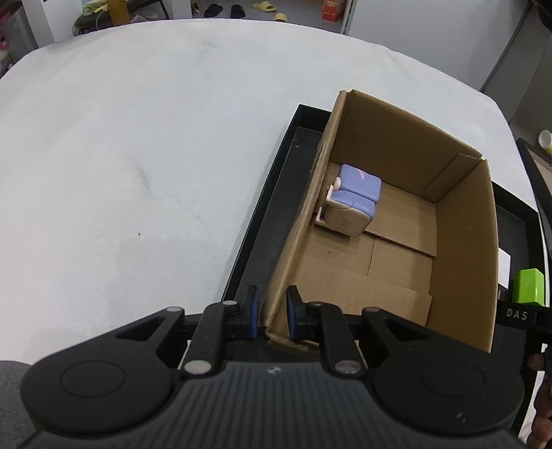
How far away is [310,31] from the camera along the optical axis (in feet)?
1.360

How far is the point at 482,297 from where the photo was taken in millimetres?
128

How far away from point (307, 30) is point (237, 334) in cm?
57.2

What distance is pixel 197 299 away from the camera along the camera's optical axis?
0.636 ft

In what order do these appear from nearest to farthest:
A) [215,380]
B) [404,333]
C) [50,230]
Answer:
[215,380]
[404,333]
[50,230]

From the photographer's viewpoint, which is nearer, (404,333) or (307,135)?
(404,333)

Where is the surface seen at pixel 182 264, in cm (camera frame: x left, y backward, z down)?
(7.4, -20.5, 2.9)

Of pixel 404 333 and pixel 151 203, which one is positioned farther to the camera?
pixel 151 203

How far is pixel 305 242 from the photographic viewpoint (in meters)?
0.210

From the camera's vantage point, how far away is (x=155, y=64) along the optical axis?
1.124 feet

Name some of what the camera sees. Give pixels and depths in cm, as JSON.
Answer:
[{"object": "cardboard box", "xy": [458, 242], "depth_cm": 17.9}, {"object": "white cloth-covered table", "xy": [121, 173], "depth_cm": 24.1}, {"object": "black tray", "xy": [262, 221], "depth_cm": 22.4}]

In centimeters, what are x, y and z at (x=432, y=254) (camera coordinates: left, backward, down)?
(-15.2, -20.8, 2.3)

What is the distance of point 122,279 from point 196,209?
0.093 metres

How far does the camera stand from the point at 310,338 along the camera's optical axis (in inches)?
3.73

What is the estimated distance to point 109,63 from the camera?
0.358 meters

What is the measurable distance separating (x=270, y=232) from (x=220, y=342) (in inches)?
5.98

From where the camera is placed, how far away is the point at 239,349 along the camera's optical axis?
179 millimetres
